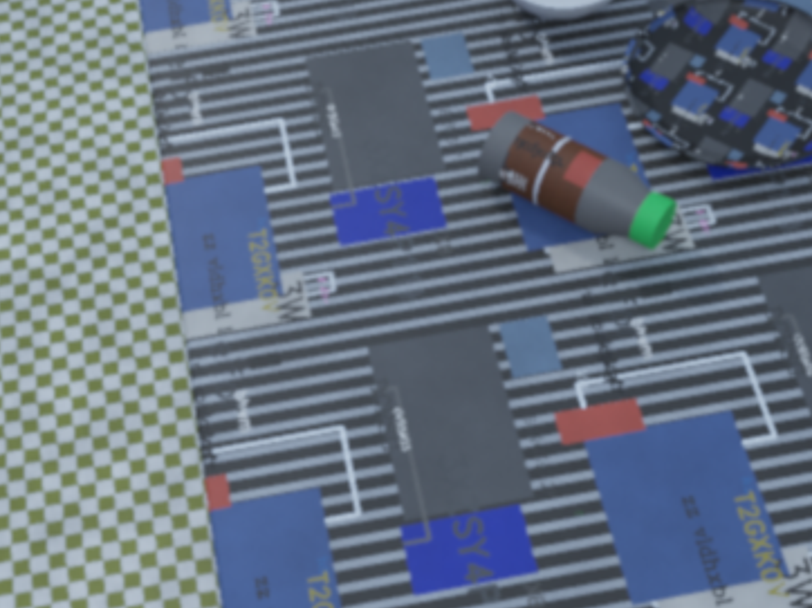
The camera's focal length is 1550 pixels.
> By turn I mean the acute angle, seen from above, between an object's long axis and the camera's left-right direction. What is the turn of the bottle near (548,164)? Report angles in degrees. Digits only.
35
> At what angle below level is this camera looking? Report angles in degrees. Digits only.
56
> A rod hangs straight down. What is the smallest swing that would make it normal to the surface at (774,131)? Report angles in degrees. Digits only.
0
